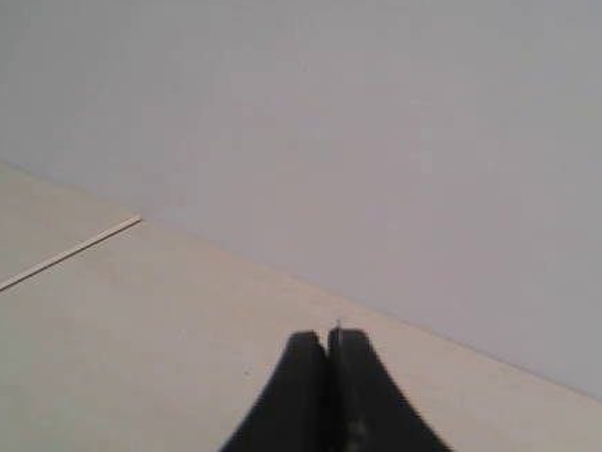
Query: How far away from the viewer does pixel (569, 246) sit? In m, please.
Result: Its depth is about 0.628 metres.
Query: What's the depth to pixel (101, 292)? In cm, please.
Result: The camera is 62.3 centimetres from pixel (101, 292).
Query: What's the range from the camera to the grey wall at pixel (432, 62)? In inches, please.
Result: 23.9 inches, roughly.
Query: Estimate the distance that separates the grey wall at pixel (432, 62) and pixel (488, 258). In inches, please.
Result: Just about 7.7 inches.
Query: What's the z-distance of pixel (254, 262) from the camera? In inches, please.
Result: Roughly 29.9 inches.
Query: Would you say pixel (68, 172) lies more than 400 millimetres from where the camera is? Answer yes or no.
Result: Yes
